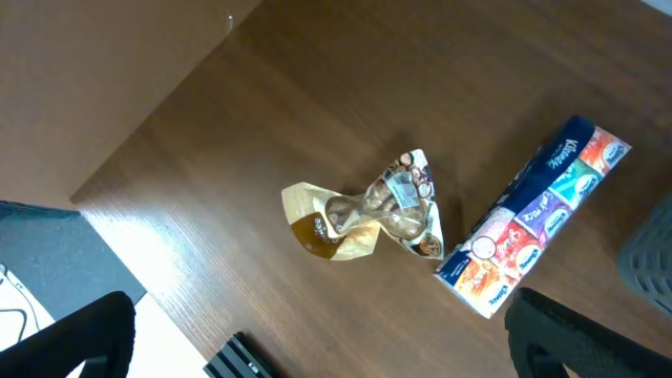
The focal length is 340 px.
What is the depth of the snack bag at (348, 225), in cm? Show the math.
Physical size ≈ 18.2 cm
Endpoints: (298, 240), (434, 202)
Apparent size = sqrt((434 - 298)^2 + (240 - 202)^2) = 141 px
Depth = focal length * physical size / apparent size = 340 * 18.2 / 141 = 43.9 cm
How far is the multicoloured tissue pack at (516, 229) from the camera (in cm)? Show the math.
Physical size ≈ 26.6 cm
Endpoints: (460, 298), (599, 128)
Apparent size = sqrt((599 - 460)^2 + (298 - 128)^2) = 220 px
Depth = focal length * physical size / apparent size = 340 * 26.6 / 220 = 41.1 cm
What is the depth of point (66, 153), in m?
0.498
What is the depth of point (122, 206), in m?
0.541
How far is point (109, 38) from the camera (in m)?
0.434
